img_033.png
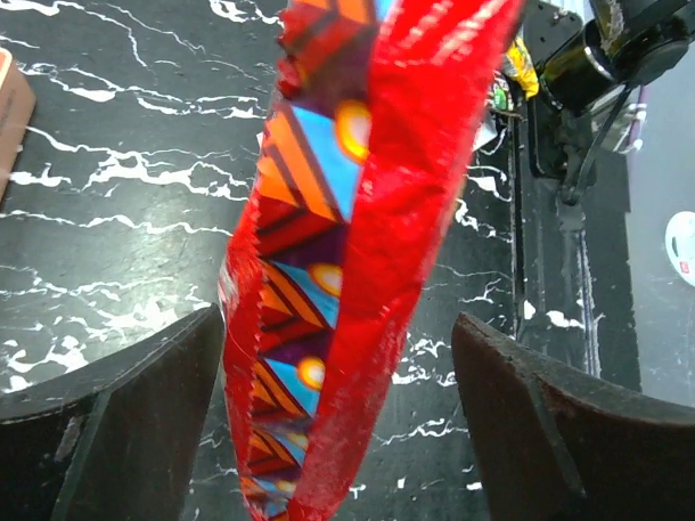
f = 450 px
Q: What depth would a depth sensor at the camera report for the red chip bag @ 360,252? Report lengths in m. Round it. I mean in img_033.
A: 0.07
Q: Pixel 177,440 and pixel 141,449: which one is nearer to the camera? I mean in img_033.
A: pixel 141,449
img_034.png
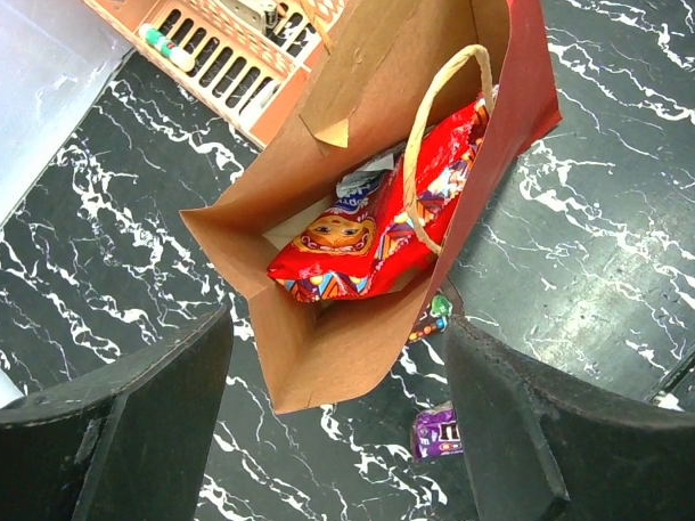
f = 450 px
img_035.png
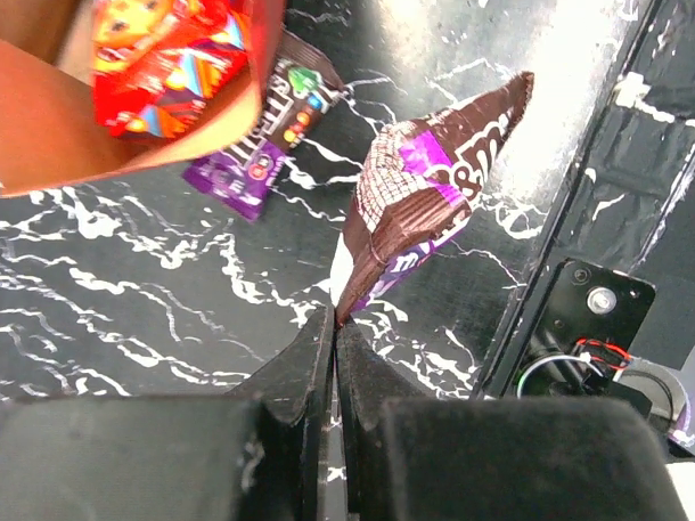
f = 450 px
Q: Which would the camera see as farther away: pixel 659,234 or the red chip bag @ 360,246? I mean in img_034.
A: pixel 659,234
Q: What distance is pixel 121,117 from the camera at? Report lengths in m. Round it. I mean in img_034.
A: 0.56
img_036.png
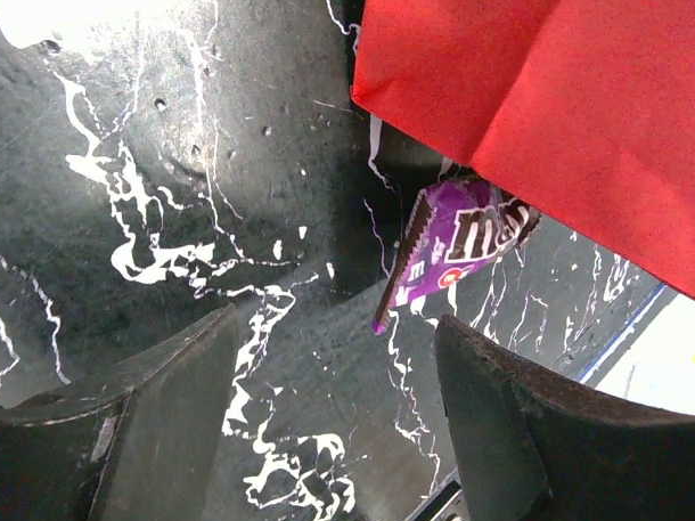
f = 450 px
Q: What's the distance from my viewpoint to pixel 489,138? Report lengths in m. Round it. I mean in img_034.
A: 0.23
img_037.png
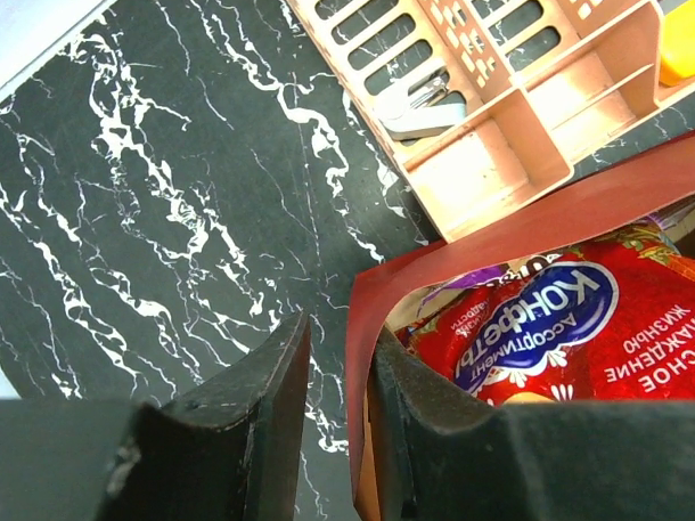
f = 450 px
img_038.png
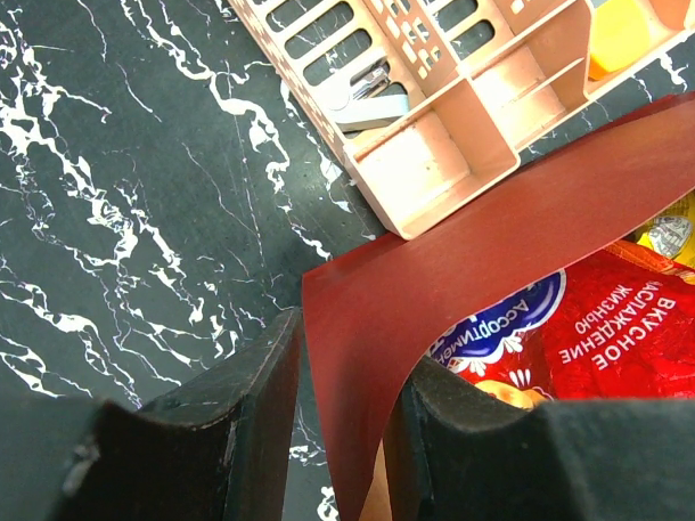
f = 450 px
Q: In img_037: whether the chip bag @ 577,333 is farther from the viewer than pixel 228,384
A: Yes
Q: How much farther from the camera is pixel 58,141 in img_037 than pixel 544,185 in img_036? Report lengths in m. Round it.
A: 0.28
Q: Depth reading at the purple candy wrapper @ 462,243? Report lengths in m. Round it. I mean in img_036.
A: 0.18
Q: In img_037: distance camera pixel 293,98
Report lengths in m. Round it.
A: 0.37
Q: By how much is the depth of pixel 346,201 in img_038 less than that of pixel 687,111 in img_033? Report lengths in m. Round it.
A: 0.15
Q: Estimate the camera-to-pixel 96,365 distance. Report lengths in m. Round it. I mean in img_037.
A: 0.42
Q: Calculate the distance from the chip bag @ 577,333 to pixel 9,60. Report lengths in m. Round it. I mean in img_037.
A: 0.50
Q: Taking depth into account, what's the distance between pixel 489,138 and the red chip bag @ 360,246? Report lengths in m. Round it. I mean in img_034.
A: 0.12
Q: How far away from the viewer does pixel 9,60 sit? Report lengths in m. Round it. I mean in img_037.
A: 0.39
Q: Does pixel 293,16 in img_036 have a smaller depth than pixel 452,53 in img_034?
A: Yes
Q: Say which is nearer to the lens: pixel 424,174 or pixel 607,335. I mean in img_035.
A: pixel 424,174
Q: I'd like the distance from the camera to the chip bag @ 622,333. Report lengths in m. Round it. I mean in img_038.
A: 0.23
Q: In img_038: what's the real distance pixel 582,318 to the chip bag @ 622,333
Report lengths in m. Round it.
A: 0.02
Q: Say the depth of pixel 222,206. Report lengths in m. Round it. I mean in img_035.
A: 0.37
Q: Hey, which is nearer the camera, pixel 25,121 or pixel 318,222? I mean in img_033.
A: pixel 318,222
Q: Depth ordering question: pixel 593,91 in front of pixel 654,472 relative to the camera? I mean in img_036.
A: No
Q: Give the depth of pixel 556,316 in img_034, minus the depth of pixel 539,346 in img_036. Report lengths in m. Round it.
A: 0.08
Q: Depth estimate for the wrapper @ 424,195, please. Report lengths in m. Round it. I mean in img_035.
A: 0.12
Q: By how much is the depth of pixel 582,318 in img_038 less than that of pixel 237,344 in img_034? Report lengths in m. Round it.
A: 0.25
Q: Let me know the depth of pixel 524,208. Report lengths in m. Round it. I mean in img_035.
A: 0.33
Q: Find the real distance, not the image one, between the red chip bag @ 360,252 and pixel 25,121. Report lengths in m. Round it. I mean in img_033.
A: 0.31
